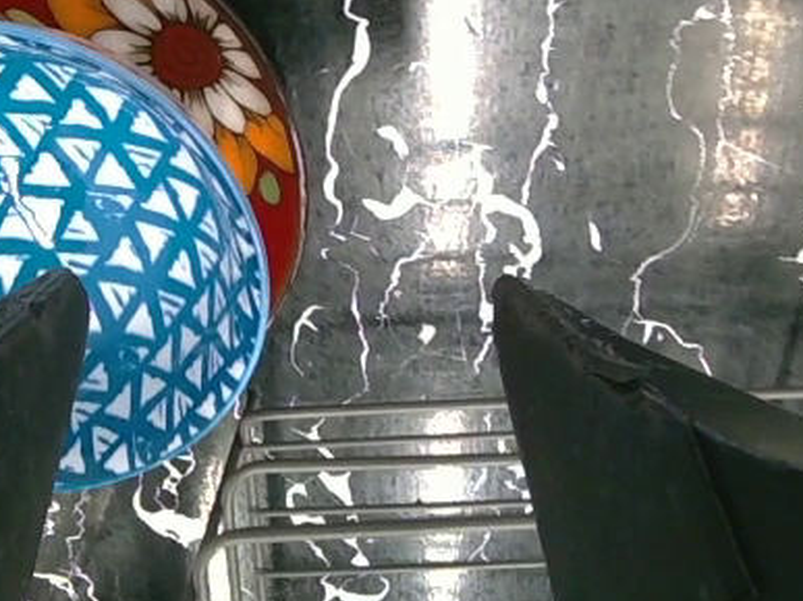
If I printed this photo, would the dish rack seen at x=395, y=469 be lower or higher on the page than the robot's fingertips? The dish rack seen at x=395, y=469 is lower in the photo.
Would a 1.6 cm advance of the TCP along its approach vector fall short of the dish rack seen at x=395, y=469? yes
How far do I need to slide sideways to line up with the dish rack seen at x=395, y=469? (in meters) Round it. That's 0.03 m to the right.
